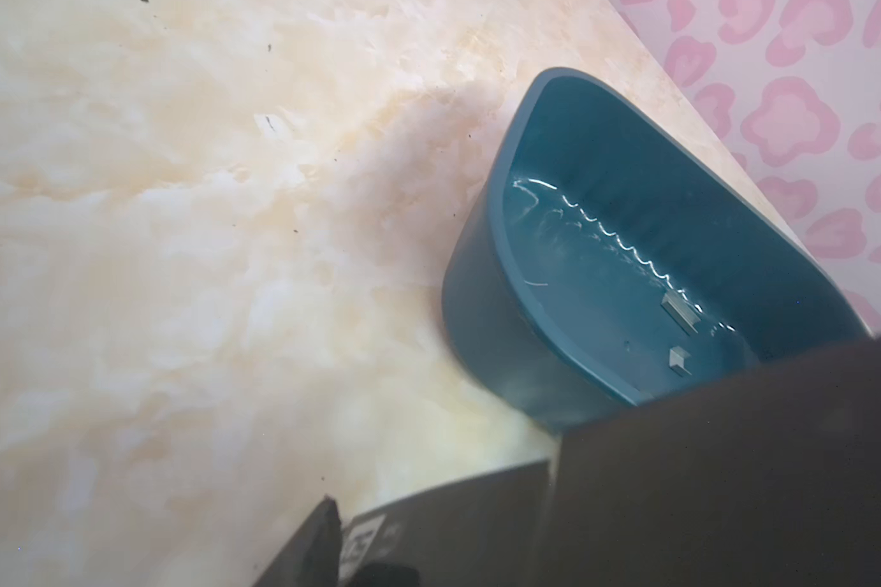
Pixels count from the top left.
1. How much farther forward along the gripper's pointing direction is the blue bin at column 619, row 269 than the fingertips? [centimeters] Tell me briefly.
That'd be 17.4 cm.
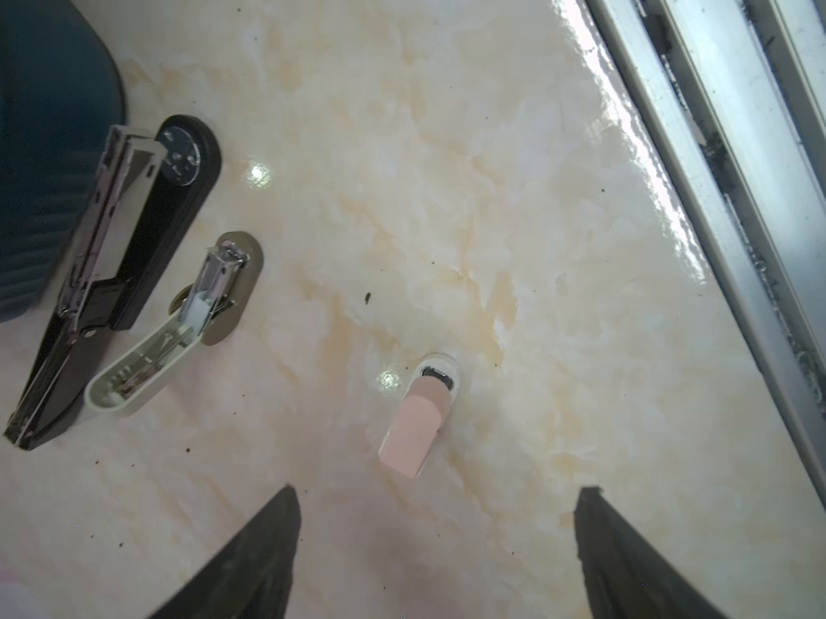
2. How much farther forward along the gripper's pointing direction is the long black stapler at column 170, row 164 than the fingertips? [centimeters] Tell me briefly.
That'd be 14.7 cm.
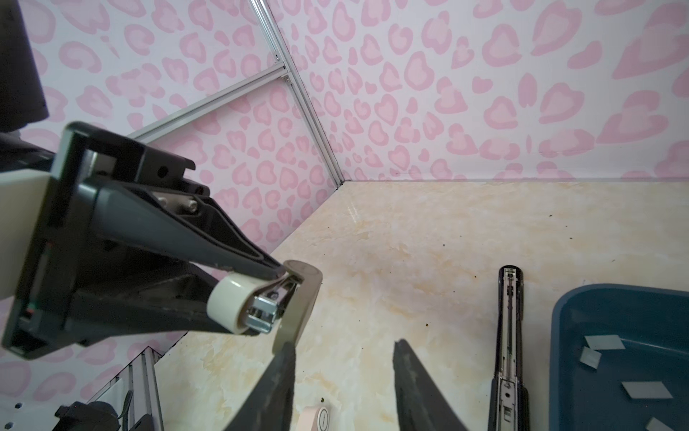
3. How much farther forward along the gripper's pointing direction is the blue tray at column 592, row 410 than the fingertips? [centimeters] Tell me briefly.
That'd be 5.5 cm.
